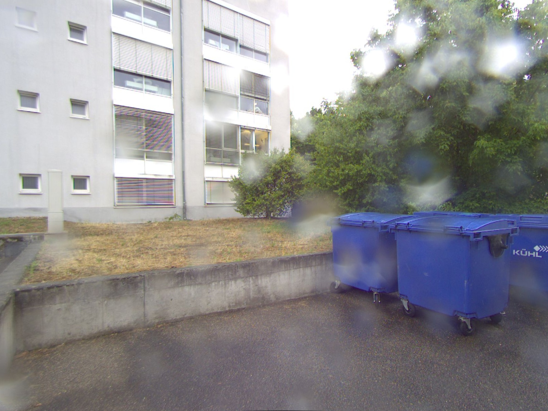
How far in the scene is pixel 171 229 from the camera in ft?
33.7

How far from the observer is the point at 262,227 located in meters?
10.3

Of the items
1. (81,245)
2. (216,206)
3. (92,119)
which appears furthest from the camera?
(216,206)

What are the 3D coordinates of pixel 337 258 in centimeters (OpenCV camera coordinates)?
(106, 84, 555)

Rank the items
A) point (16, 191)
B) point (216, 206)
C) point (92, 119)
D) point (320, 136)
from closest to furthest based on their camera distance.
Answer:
1. point (320, 136)
2. point (16, 191)
3. point (92, 119)
4. point (216, 206)

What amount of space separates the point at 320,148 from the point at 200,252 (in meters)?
5.80

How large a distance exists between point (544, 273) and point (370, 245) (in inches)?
95.0

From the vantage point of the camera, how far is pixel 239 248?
635cm

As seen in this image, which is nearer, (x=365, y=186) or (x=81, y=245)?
(x=81, y=245)

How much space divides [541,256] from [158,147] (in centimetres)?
1545

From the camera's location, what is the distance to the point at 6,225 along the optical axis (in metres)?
9.78

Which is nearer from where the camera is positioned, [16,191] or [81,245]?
[81,245]

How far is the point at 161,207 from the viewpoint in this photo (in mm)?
16617

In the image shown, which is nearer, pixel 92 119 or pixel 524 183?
pixel 524 183

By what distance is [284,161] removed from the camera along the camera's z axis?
47.6 ft

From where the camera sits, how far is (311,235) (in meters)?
8.30

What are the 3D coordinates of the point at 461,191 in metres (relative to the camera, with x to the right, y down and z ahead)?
(5.21, -0.38, 9.20)

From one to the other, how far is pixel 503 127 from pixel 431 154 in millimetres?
3602

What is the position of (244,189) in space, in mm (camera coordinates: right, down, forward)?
(-1366, -725, 15861)

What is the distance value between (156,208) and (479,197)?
532 inches

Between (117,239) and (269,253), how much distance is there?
4.08 meters

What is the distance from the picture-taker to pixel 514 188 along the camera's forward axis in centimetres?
1004

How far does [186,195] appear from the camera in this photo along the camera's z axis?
17384mm
